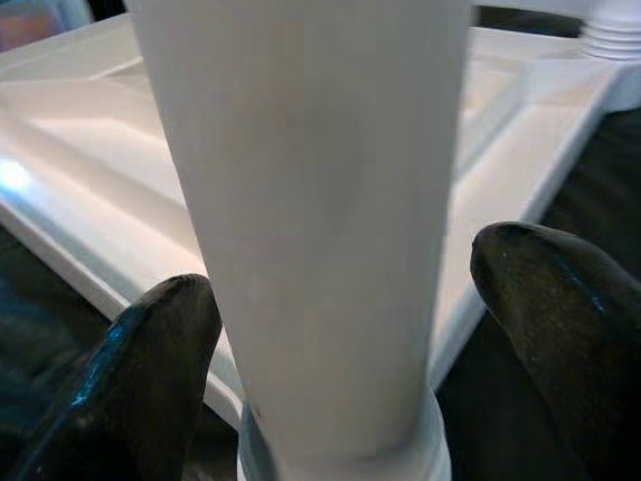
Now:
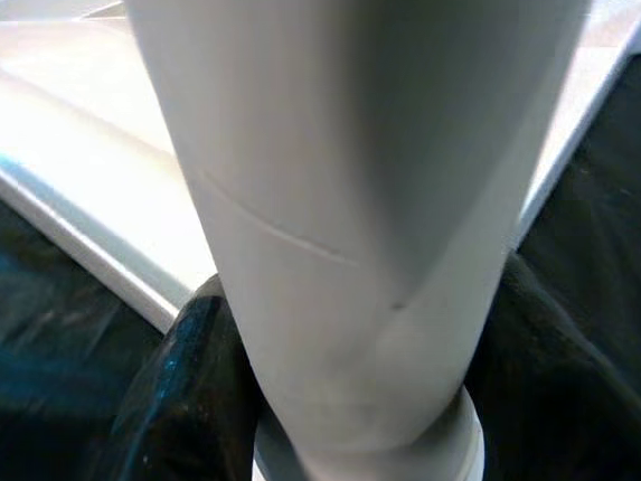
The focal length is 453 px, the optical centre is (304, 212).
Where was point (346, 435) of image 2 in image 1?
[323, 424]
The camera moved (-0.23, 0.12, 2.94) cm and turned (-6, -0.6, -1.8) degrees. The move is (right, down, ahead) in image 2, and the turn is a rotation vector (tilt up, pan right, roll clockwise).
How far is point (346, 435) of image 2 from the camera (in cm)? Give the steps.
Match in image 1: (323, 424)
Lens distortion: small
With the camera's turn undone = (323, 424) rotated by (6, 0.6, 1.8) degrees = (321, 369)
Shift in y = 369 − 435 = -66 px
Pixels from centre = 369 − 212 = 157 px
Depth = (focal length × move down − pixels from centre × move ahead) / shift = (453 × 0.12 − 157 × 2.94) / (-66) = (54.36 − 461.58) / (-66) = -407.22 / (-66) = 6.2 cm
